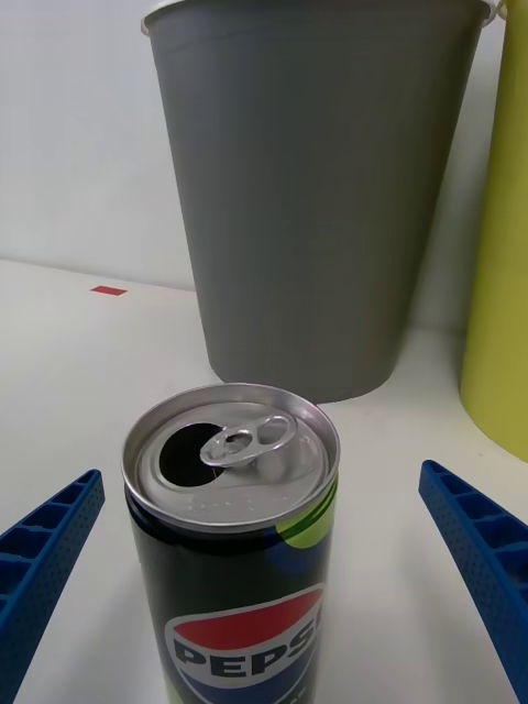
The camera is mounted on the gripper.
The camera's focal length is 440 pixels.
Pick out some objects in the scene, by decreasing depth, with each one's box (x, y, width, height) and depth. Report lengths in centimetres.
- red tape piece: [91, 286, 37, 10], 52.1 cm
- gray trash bin: [144, 0, 346, 402], 21.6 cm
- black pepsi can: [123, 384, 216, 320], 9.1 cm

